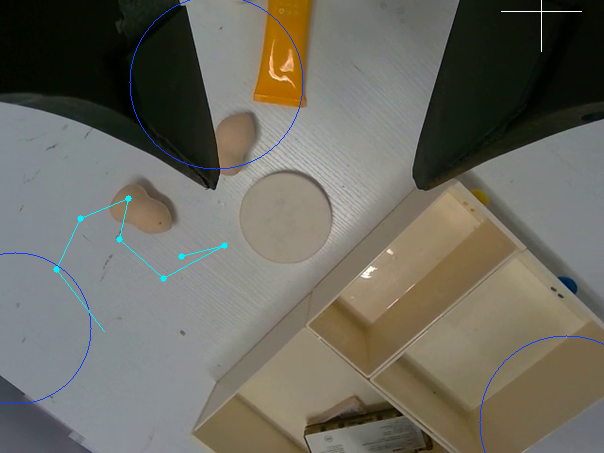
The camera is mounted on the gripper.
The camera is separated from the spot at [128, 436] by 18.0 inches.
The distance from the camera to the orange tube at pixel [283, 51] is 12.3 inches.
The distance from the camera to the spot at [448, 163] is 4.6 inches.
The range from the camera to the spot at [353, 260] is 13.2 inches.
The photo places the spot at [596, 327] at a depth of 13.5 inches.
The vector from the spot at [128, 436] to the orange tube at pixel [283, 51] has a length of 19.0 inches.
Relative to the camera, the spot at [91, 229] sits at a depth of 15.2 inches.
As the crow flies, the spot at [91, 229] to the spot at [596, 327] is 20.1 inches.
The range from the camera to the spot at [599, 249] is 13.4 inches.
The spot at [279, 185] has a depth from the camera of 13.6 inches.
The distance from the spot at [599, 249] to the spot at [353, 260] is 9.1 inches.
